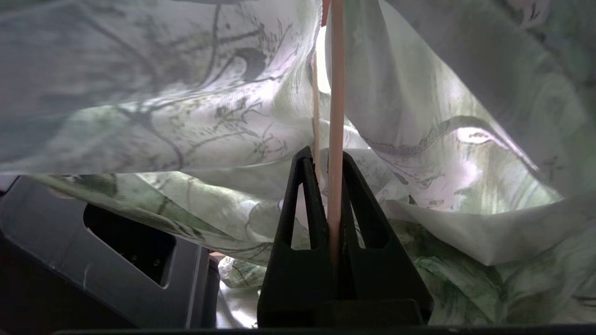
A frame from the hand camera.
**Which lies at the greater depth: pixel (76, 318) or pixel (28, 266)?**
pixel (76, 318)

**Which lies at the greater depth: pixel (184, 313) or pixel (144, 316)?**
pixel (184, 313)

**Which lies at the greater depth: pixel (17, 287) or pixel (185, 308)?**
pixel (185, 308)

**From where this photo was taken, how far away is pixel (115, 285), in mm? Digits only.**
247

